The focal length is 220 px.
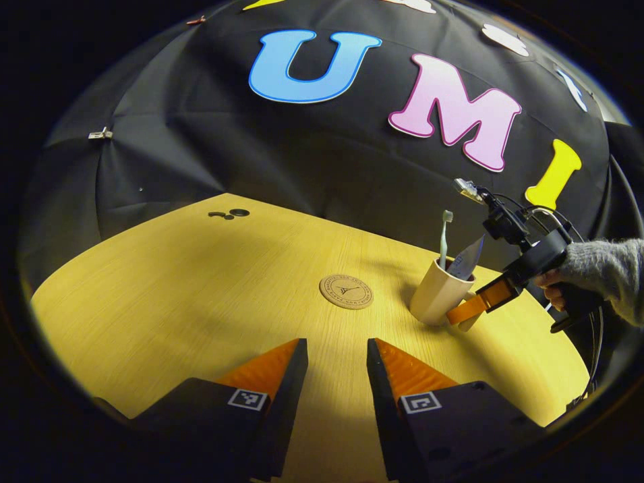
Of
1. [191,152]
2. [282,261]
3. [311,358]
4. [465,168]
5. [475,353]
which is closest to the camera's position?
[311,358]

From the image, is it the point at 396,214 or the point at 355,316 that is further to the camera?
the point at 396,214

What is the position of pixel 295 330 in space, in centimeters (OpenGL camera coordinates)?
(-3.4, -12.1, -24.0)

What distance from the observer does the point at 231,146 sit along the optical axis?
1.745ft

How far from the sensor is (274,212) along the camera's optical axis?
59.7 centimetres

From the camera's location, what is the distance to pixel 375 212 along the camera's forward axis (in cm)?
59.0

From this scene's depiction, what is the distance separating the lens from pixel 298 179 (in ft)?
1.90

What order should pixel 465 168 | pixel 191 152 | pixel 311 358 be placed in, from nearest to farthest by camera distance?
pixel 311 358, pixel 465 168, pixel 191 152

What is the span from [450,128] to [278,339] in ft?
2.01

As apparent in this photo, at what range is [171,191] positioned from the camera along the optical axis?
1.812 ft

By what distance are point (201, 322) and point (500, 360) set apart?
0.45 meters

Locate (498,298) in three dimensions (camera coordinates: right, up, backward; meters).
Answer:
(0.224, -0.082, -0.200)

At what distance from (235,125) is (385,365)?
0.66 m

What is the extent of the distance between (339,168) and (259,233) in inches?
10.94

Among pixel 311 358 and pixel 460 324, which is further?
pixel 460 324

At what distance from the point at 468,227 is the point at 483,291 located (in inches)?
16.37

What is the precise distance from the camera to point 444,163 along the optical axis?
462mm

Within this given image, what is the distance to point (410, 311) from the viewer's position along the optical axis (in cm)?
32.1

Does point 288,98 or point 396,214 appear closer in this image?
point 288,98

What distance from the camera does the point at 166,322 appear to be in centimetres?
18.6

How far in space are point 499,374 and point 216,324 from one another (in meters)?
0.41

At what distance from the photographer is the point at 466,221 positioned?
539 mm

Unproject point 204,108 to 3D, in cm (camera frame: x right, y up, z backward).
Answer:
(-35.6, 44.3, -44.8)
